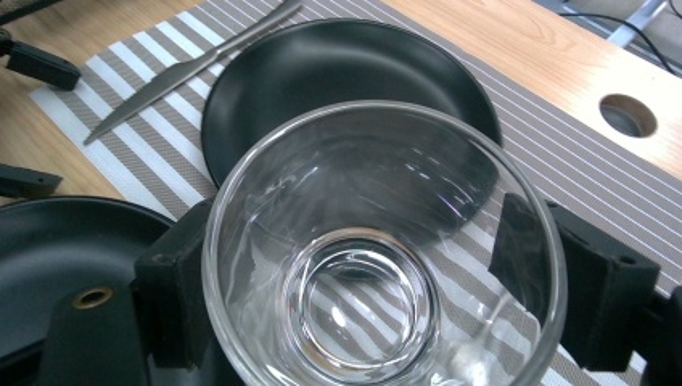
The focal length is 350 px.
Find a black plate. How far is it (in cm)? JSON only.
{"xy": [327, 61], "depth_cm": 29.6}
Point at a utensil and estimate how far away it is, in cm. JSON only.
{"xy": [180, 71], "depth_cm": 29.2}
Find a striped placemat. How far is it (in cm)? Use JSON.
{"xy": [583, 172], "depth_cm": 27.4}
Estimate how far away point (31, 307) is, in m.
0.188
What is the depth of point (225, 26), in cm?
32.4
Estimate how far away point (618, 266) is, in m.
0.066
